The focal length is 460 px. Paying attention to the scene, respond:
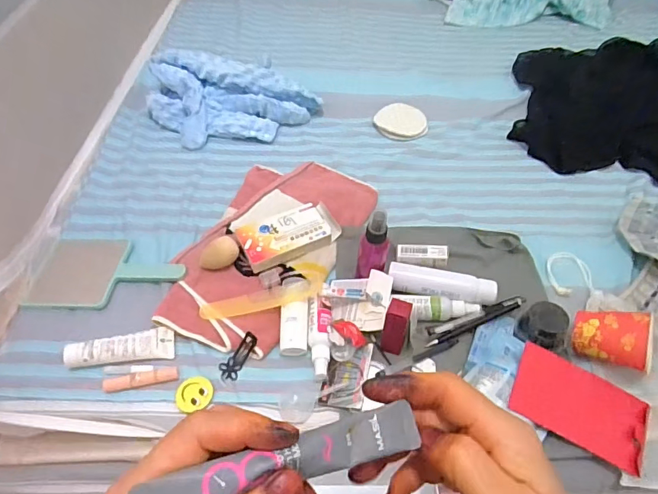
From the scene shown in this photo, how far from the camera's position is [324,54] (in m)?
1.12

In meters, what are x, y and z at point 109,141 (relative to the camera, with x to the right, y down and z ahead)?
(-0.399, -0.193, 0.874)

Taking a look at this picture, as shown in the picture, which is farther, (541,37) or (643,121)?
(541,37)

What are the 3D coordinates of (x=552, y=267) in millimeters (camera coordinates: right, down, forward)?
(335, 30, 671)

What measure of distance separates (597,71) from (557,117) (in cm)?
16.7

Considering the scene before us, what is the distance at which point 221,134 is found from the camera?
880mm

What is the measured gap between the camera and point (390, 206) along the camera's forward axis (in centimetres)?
76.5

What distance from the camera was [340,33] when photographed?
119.4 cm

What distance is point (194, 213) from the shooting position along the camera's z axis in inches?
30.07

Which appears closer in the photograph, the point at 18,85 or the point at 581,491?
the point at 581,491

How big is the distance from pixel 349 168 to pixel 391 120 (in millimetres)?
151

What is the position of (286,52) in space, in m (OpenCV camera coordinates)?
(-0.100, -0.464, 1.113)

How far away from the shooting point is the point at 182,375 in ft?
1.90

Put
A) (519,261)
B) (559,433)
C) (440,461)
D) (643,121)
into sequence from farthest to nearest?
1. (643,121)
2. (519,261)
3. (559,433)
4. (440,461)

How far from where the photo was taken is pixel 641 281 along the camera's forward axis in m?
0.65

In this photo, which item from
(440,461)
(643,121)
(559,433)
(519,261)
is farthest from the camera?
(643,121)

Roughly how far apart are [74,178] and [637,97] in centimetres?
105.6

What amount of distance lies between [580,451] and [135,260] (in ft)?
2.05

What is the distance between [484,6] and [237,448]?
4.399ft

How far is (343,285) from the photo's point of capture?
2.148 feet

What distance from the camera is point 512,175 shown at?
798mm

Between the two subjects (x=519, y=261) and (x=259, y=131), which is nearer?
(x=519, y=261)

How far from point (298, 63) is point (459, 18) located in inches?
18.80
